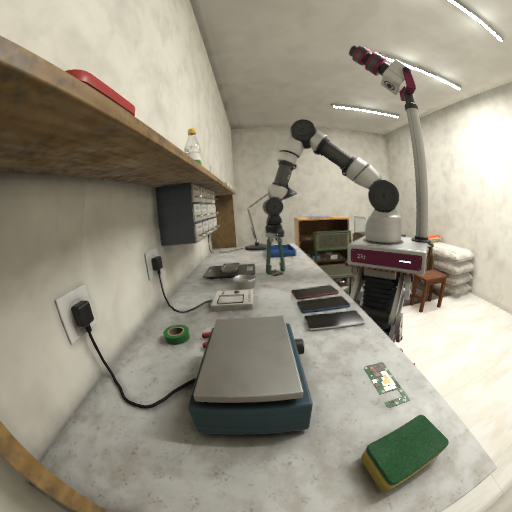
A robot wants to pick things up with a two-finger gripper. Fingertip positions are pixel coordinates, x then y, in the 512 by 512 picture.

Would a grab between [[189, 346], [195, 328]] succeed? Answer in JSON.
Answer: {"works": false, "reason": "slips"}

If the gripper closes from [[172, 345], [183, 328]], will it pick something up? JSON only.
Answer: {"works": true}

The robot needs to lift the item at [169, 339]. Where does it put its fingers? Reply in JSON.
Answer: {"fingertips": [[160, 339], [194, 332]]}

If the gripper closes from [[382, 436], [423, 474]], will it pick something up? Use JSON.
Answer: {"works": true}

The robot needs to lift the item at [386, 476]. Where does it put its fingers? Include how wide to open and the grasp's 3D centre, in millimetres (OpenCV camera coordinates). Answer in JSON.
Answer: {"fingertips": [[385, 433], [421, 478]], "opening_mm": 87, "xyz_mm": [175, 238, 143]}

